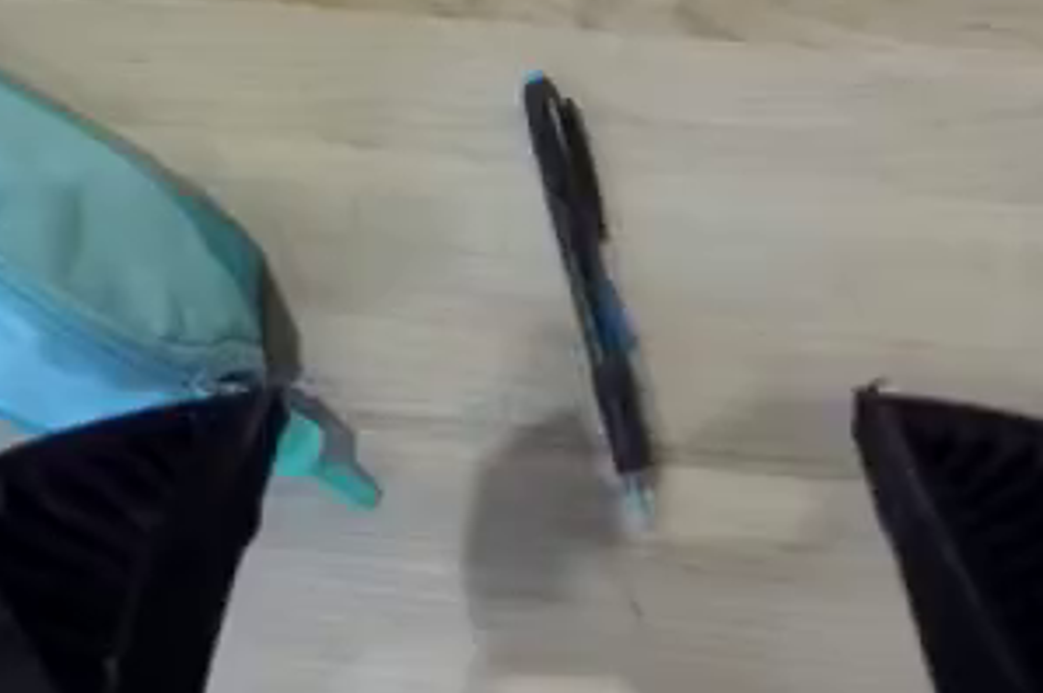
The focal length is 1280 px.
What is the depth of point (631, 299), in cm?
40.6
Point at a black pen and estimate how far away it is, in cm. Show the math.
Position in the image: (554, 117)
Edge pixels: (544, 78), (654, 513)
Apparent size = sqrt((654 - 544)^2 + (513 - 78)^2) = 449 px
Physical size: about 14.2 cm
Depth = focal length * physical size / apparent size = 1280 * 14.2 / 449 = 40.5 cm
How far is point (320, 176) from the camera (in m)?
0.419
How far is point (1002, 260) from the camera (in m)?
0.399
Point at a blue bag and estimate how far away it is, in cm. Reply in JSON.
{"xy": [1, 236], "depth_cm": 33.4}
